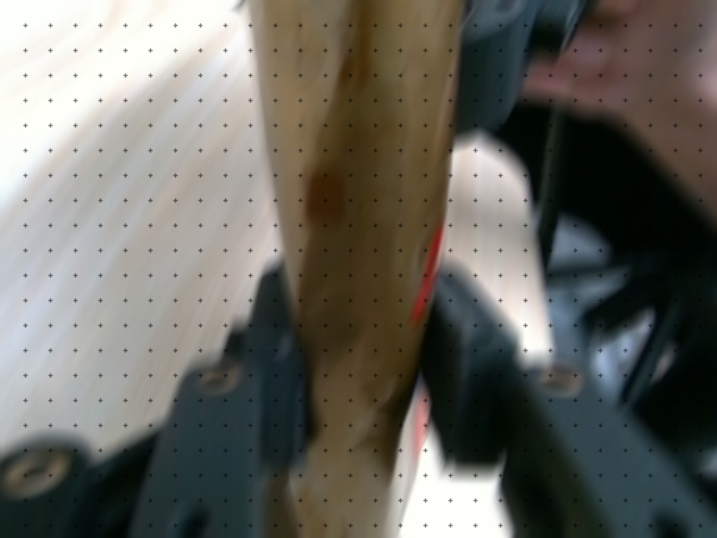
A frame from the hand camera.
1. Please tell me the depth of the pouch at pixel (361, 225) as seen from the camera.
2.6 inches
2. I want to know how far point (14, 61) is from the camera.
7.2 inches
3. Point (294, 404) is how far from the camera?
3.0 inches
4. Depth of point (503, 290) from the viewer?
9.7 inches
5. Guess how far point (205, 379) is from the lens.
2.6 inches
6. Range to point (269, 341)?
3.0 inches
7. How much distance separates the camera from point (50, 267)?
5.5 inches
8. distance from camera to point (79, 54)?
8.0 inches
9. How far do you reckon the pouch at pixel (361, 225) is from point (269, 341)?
1.0 inches
